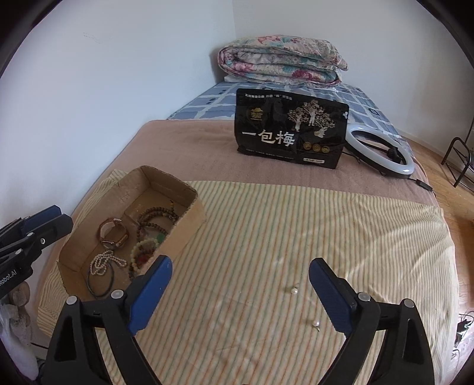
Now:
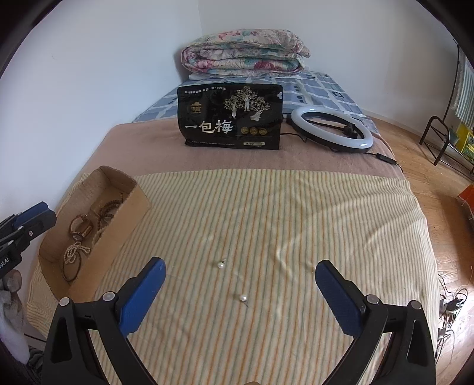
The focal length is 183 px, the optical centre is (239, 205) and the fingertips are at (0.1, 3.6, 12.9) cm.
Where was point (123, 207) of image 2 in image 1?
[183, 219]
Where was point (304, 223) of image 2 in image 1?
[367, 249]
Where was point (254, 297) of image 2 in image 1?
[324, 322]
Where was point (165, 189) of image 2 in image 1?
[222, 200]
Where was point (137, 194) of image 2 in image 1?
[197, 205]
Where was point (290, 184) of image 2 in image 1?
[351, 207]
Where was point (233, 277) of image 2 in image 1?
[305, 302]
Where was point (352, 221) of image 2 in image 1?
[402, 247]
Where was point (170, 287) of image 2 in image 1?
[237, 314]
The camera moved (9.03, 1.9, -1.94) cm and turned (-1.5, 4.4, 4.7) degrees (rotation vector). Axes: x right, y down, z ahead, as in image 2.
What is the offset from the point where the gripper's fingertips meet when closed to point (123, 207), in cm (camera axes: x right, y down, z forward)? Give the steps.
Same point in image 1: (183, 219)
Lens distortion: too large to triangulate
Depth ~ 24.6 cm
Right of the camera ~ -18.1 cm
Down from the camera ~ 0.2 cm
From the fingertips = (right, down, depth) - fingertips = (-18.1, 0.2, 24.6) - (0.1, 3.6, 12.9) = (-18.2, -3.4, 11.7) cm
Is that point where the fingertips would close? no
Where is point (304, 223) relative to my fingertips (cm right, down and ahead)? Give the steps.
Same point in image 1: (367, 249)
Lens distortion: too large to triangulate
Depth ~ 27.2 cm
Right of the camera ~ 10.3 cm
Down from the camera ~ 2.8 cm
From the fingertips = (right, down, depth) - fingertips = (10.3, 2.8, 27.2) - (0.1, 3.6, 12.9) = (10.2, -0.8, 14.3) cm
Is that point where the fingertips would close? no
